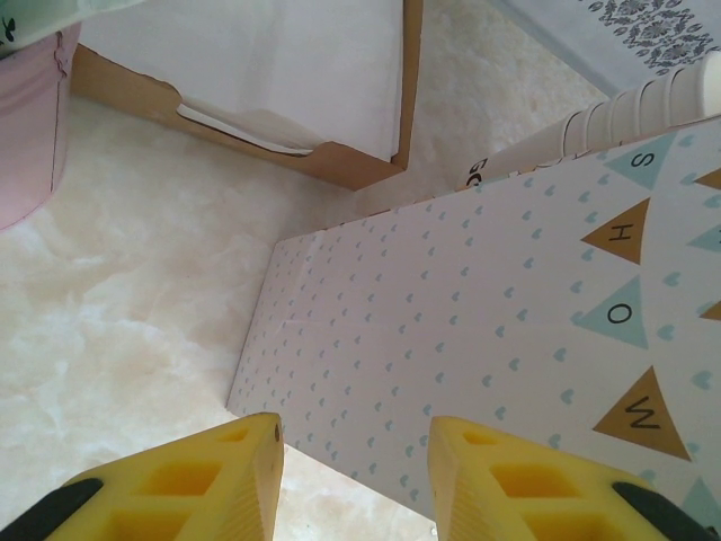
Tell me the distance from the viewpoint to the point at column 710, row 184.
10.0 cm
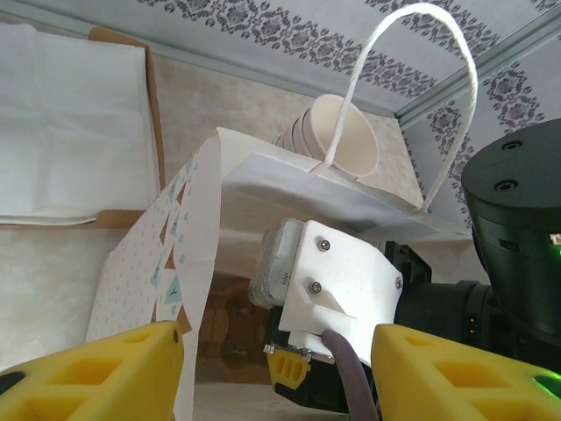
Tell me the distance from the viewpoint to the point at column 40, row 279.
31.4 cm
